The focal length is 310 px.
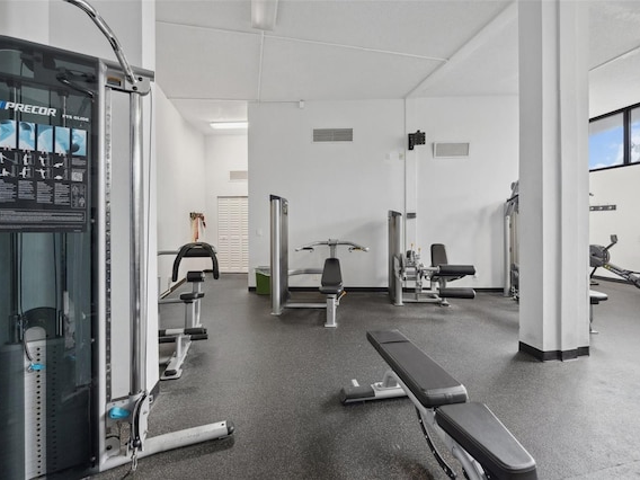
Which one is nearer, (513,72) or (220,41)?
(220,41)

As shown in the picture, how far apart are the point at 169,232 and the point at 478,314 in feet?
15.6

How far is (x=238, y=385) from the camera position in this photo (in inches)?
85.5

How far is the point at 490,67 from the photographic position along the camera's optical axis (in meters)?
4.22

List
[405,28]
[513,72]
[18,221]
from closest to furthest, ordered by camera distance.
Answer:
[18,221] → [405,28] → [513,72]

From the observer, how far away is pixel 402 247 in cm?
516

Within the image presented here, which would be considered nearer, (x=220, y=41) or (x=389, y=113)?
(x=220, y=41)

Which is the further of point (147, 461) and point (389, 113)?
point (389, 113)

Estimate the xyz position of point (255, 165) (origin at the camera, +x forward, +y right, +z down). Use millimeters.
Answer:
(5288, -1125, -1299)

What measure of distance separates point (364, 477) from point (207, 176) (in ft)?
23.0

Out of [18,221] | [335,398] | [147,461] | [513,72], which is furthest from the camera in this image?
[513,72]

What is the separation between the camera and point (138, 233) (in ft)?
4.38

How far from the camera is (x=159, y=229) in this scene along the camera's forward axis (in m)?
4.52

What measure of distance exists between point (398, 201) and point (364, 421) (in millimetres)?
4043

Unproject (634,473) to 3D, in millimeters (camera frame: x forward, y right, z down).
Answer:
(1399, 1426, 1059)

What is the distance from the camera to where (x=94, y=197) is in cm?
130

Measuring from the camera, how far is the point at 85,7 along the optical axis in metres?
1.05

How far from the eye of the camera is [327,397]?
6.64 feet

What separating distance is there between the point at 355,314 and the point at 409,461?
2.56m

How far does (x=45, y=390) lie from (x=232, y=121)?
19.3 ft

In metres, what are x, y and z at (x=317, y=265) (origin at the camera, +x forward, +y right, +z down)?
(5.36, -0.05, 0.44)

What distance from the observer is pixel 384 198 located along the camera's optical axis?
528 centimetres

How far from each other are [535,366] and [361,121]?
428cm
